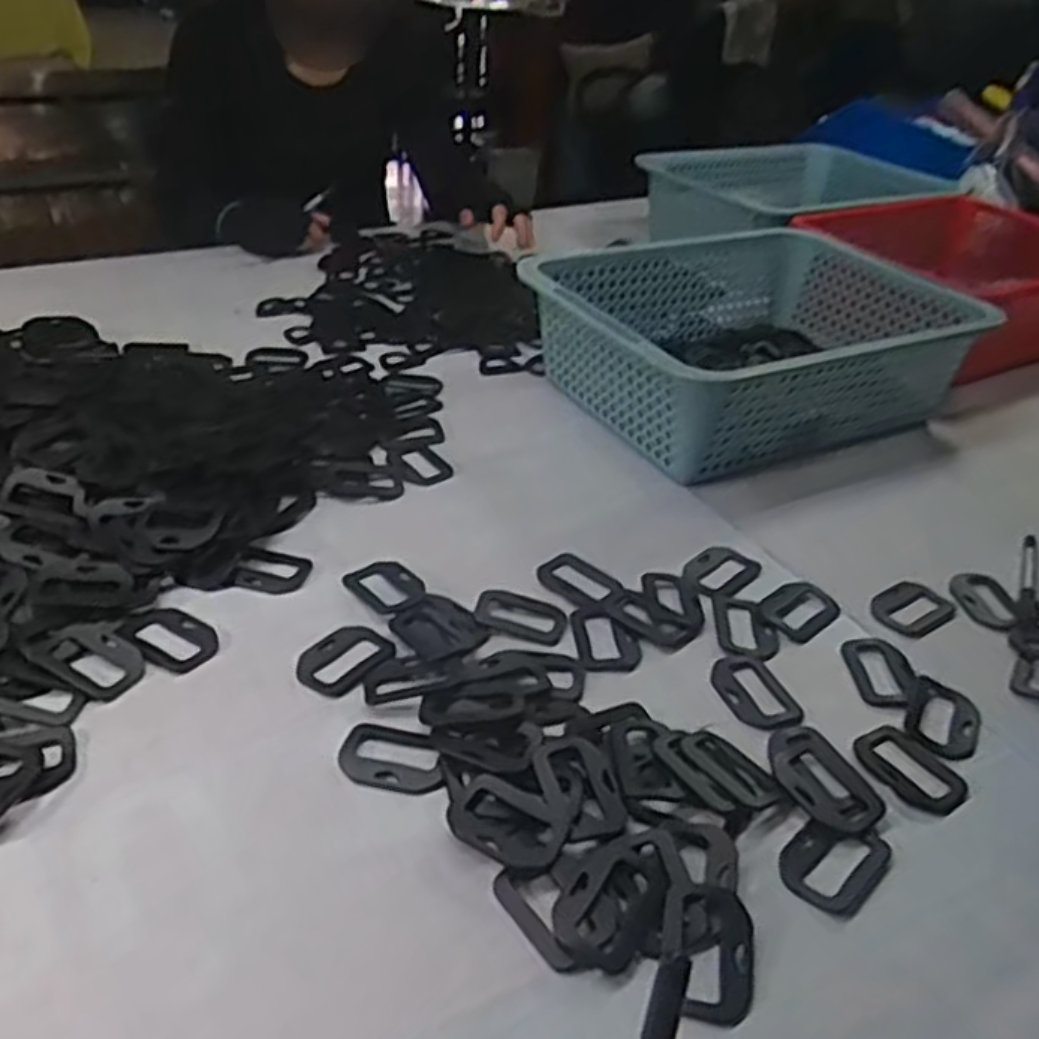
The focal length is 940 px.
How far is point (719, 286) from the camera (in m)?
0.889
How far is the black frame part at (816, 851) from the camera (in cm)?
49.2
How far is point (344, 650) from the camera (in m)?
0.594
